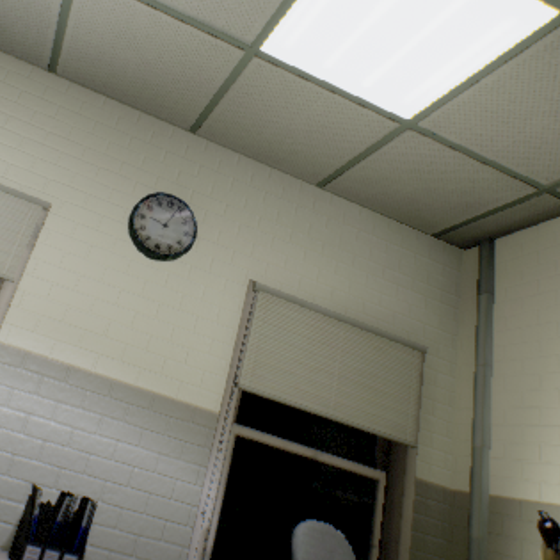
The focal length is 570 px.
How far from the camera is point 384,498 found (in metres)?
3.96

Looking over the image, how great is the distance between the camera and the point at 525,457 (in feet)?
12.1

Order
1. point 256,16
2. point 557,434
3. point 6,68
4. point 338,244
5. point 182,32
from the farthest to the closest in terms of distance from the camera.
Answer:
point 338,244, point 557,434, point 6,68, point 182,32, point 256,16

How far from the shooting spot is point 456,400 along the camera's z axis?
4.27 m

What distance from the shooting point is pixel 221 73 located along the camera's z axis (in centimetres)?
312

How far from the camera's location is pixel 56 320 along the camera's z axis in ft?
10.2

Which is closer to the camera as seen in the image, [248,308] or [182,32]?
[182,32]

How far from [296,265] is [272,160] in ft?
2.42

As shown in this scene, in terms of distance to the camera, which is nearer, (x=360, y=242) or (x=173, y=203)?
(x=173, y=203)

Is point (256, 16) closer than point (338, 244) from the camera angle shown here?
Yes

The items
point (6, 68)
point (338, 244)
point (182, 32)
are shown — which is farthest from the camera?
point (338, 244)

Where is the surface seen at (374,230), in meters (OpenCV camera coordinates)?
(0.66, -0.40, 4.32)

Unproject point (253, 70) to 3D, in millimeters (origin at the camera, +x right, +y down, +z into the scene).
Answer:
(-152, -1178, 3056)

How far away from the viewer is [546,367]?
3731 mm

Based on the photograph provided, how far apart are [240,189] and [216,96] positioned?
0.72 m

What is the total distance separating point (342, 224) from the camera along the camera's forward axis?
4194mm

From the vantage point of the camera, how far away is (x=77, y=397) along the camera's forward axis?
3.08 metres

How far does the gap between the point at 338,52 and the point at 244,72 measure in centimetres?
55

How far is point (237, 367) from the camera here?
3.51 meters

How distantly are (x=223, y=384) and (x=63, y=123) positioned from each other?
1.90 meters

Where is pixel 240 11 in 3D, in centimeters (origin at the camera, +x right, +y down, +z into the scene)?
(-19, -133, 266)

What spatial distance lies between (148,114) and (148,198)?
25.3 inches

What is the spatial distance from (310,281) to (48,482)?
2.00m
